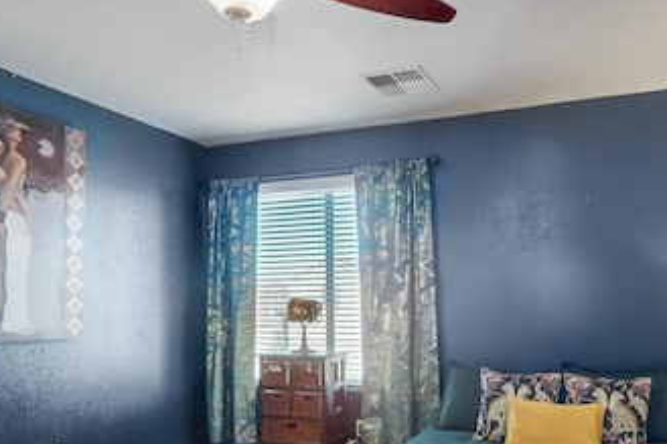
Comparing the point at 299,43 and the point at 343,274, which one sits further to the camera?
the point at 343,274

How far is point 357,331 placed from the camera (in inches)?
182

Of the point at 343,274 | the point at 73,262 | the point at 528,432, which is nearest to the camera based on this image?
the point at 528,432

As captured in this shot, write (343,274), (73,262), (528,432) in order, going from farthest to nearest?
(343,274) > (73,262) > (528,432)

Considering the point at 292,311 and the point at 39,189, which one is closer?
the point at 39,189

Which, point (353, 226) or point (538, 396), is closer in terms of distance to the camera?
point (538, 396)

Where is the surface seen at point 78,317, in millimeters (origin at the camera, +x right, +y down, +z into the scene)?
(-1559, 587, 3846)

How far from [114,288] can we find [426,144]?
2.31 metres

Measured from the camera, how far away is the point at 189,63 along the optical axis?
138 inches

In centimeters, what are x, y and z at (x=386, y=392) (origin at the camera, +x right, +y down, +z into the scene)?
(36, 117, 426)

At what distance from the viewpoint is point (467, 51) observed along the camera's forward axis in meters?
3.37

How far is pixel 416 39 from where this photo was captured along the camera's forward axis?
3218 mm

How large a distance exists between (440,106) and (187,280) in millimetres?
2259

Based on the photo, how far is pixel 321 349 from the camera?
4.68 metres

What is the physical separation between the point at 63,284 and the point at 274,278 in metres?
1.60

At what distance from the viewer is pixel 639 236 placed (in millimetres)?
3910

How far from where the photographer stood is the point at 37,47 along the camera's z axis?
331cm

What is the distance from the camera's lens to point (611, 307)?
391cm

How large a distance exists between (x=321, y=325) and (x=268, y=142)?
4.76 feet

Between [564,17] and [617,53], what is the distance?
23.2 inches

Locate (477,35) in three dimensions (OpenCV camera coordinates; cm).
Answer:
(68, -87, 319)

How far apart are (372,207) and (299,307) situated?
2.82 feet

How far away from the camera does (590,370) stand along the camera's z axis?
3.78 m
